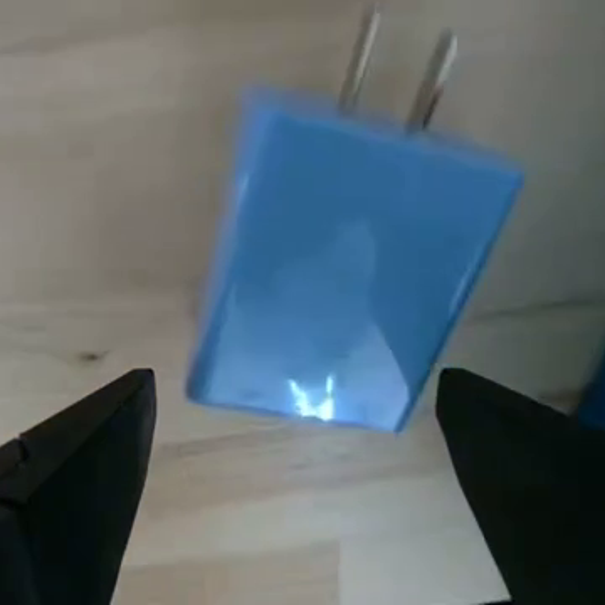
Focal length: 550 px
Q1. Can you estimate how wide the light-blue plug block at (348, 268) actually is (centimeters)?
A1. Roughly 4.2 centimeters.

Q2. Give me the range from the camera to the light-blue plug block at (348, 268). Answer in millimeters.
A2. Roughly 88 millimeters.

